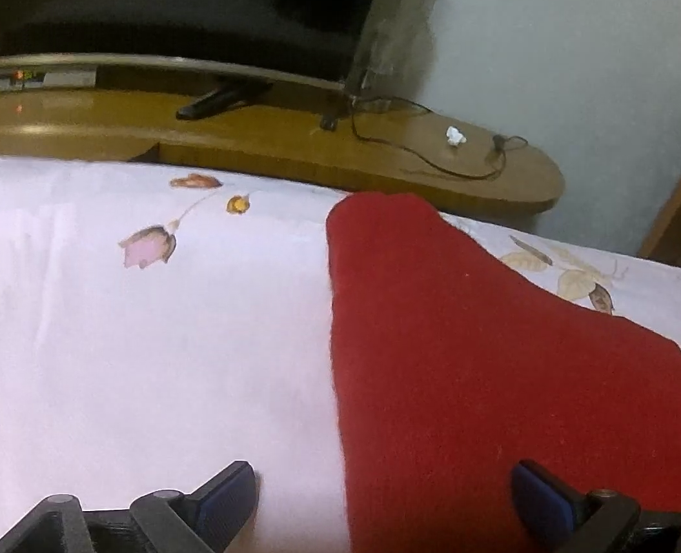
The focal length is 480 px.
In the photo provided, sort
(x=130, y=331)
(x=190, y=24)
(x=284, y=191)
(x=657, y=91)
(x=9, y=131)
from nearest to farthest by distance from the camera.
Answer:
(x=130, y=331) < (x=284, y=191) < (x=9, y=131) < (x=190, y=24) < (x=657, y=91)

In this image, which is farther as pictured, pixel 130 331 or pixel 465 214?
pixel 465 214

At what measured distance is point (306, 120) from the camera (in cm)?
71.1

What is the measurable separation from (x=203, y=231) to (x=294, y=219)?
0.06 meters

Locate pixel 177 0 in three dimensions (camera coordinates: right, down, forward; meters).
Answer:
(-0.234, -0.399, 0.575)

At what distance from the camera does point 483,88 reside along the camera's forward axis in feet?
3.21

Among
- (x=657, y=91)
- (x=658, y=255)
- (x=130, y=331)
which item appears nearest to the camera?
(x=130, y=331)

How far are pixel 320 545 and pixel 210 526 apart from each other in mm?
51

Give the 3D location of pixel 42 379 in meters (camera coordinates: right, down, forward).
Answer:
(-0.119, 0.035, 0.161)

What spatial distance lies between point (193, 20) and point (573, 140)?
0.91m

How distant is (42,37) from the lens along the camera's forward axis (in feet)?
1.81

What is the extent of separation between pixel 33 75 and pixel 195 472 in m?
0.73

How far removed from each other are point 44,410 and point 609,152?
1289 mm

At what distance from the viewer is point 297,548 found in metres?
0.14

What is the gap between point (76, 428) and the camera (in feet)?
0.49

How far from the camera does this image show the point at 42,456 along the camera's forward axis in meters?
0.14

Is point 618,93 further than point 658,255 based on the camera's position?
No

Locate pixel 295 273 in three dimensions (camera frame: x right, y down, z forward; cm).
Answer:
(-2.4, -0.2, 25.4)

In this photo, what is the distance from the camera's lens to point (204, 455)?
0.16 meters

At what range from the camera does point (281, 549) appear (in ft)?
0.45

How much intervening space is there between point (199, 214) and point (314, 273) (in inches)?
3.10

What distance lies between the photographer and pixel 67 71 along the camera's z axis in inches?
24.00

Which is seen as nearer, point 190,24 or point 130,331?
point 130,331
